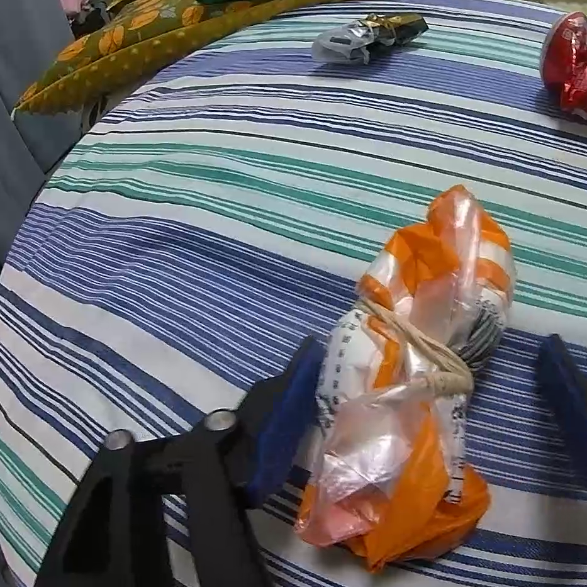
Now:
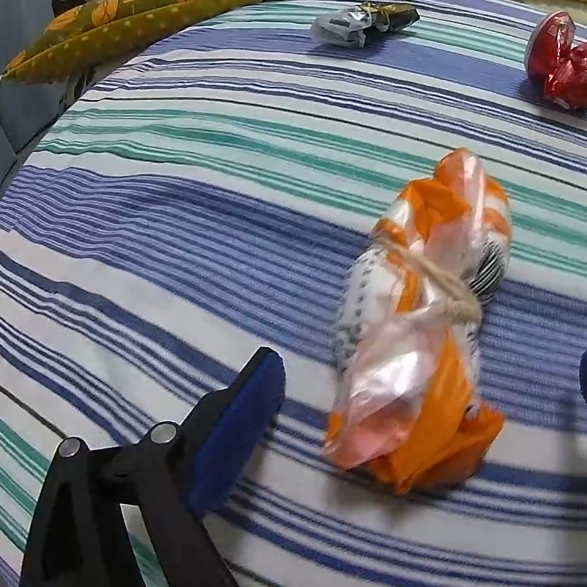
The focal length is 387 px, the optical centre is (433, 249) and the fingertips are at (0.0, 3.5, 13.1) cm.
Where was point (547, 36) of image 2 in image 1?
[562, 41]
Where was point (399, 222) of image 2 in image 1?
[382, 279]
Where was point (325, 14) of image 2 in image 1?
[329, 31]
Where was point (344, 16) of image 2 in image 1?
[345, 32]
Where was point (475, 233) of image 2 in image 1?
[465, 292]
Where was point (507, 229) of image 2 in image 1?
[506, 279]
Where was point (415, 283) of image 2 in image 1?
[397, 353]
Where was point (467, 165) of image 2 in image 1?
[459, 209]
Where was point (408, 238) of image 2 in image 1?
[392, 296]
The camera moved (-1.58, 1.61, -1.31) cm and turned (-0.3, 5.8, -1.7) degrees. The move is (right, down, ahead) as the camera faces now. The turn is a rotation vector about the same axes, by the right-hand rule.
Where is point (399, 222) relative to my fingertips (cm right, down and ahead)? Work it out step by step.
Match in image 1: (382, 279)
Lens distortion: small
Corrected for the turn = (382, 279) rotated by (0.3, -5.8, 1.7) degrees = (341, 275)
Parallax in x = 341 - 399 = -58 px
Pixels from centre = 341 - 433 = -92 px
Depth = (focal length * move right - pixels from centre * move ahead) / parallax = (387 * (-1.58) - (-92) * (-1.31)) / (-58) = (-611.46 - 120.52) / (-58) = -731.98 / (-58) = 12.6 cm
Right of the camera = (x - centre x) * depth / focal length = (399 - 433) * 12.6 / 387 = -1.1 cm
Down from the camera = (y - centre y) * depth / focal length = (222 - 249) * 12.6 / 387 = -0.9 cm
From the fingertips = (right, down, depth) - fingertips = (-1.1, -0.9, 12.6) - (0.0, 3.5, 13.1) = (-1.1, -4.4, -0.5) cm
Would the fingertips close on that exact spot? no
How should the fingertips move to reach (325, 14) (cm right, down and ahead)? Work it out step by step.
Match in image 1: (329, 31)
Lens distortion: too large to triangulate
Depth by eye: about 23.6 cm
Right of the camera: about -7.9 cm
Down from the camera: about -17.0 cm
From the fingertips = (right, down, depth) - fingertips = (-7.9, -17.0, 23.6) - (0.0, 3.5, 13.1) = (-7.9, -20.5, 10.5) cm
Would the fingertips close on that exact spot? no
